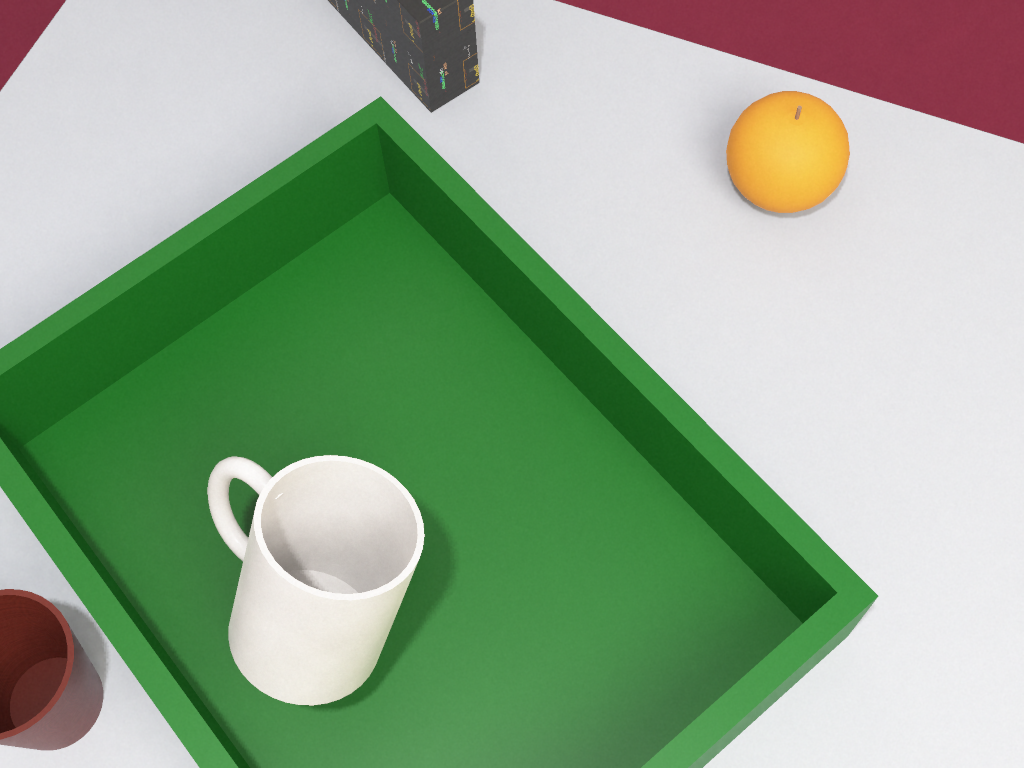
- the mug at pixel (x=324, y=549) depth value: 0.656 metres
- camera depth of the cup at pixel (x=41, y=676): 0.708 metres
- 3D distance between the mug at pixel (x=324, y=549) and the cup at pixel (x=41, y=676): 0.183 metres
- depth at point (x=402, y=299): 0.805 metres
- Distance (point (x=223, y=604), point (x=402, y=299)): 0.211 metres
